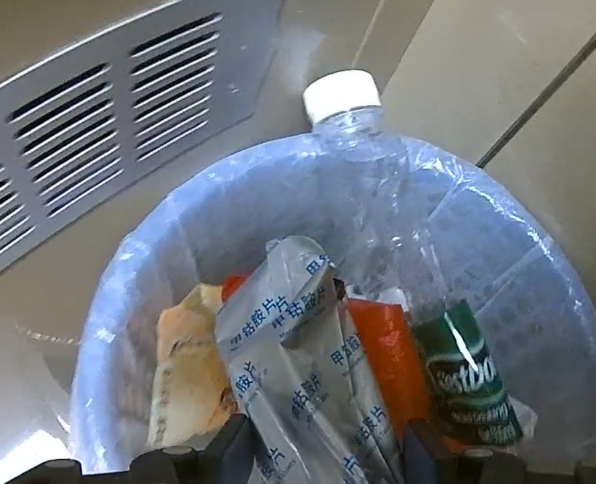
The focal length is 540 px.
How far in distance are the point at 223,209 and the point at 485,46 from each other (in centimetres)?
13.3

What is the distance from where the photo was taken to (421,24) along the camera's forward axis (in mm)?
230

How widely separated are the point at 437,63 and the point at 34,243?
187 mm

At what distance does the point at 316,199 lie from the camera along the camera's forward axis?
9.52 inches

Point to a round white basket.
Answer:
[553,289]

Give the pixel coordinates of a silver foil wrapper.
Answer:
(302, 360)

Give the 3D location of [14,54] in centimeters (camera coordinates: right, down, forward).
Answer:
(-6.4, -4.4, 10.5)

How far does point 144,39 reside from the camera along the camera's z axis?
134 mm

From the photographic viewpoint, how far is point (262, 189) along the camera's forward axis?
0.234 metres

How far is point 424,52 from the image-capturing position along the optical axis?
23.9 cm

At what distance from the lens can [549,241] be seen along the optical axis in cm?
23.0

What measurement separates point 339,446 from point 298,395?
0.058ft

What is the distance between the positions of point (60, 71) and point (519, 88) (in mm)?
175

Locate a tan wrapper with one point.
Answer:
[186,360]

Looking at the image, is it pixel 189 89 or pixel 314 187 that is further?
pixel 314 187

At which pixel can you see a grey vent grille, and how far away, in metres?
(6, 160), 0.131 metres

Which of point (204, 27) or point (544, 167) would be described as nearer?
point (204, 27)

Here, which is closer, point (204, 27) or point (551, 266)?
point (204, 27)

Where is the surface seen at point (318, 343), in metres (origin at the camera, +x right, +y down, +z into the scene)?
(0.005, 0.028, 0.145)

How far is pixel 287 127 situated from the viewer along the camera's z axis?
243 mm

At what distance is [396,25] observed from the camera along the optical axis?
22.1 cm
